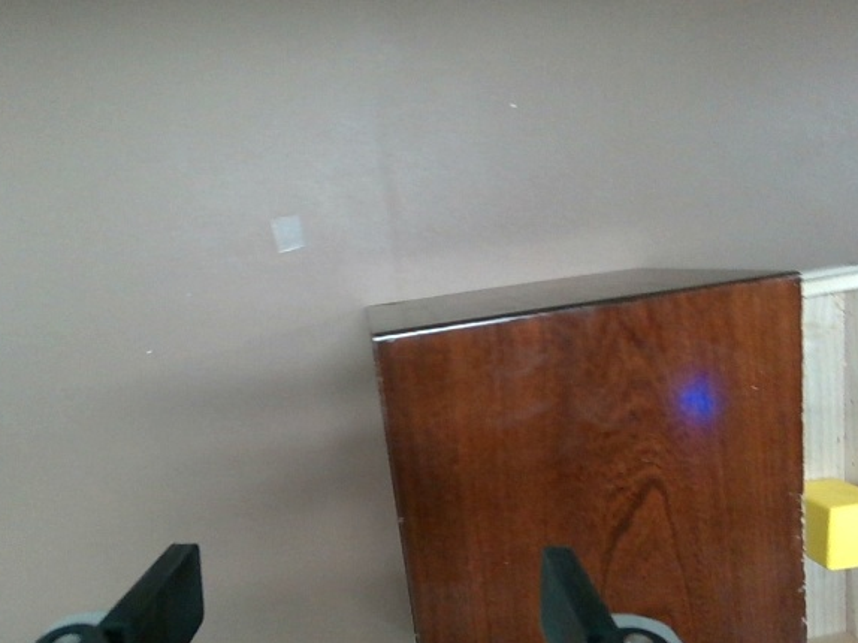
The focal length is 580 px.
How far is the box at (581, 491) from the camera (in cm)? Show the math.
Actual size ≈ 25.6 cm
Edge pixels: (397, 517), (803, 460)
Size in pixels = √((803 - 397)² + (517 - 460)²) = 410 px
Distance = focal length × actual size / size in pixels = 580 × 25.6 / 410 = 36.2 cm
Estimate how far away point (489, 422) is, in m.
0.34
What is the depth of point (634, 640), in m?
0.11
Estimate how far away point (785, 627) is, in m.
0.38
